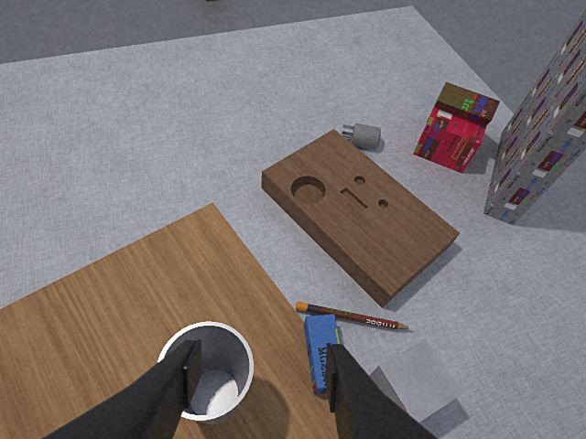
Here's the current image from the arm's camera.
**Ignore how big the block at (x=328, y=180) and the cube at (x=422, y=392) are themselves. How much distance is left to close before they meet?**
Around 2 inches.

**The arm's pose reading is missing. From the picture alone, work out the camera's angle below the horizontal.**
Around 56 degrees.

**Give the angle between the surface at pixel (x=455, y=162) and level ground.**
Around 90 degrees.

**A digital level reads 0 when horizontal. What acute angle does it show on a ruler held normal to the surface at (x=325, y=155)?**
Around 90 degrees.

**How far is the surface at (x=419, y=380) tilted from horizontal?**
Around 0 degrees.

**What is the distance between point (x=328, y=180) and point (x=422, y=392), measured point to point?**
Around 10 inches.

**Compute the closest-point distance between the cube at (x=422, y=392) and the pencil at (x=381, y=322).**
Around 1 inch.

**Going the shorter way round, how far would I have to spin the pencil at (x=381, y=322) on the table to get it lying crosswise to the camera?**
Around 10 degrees.

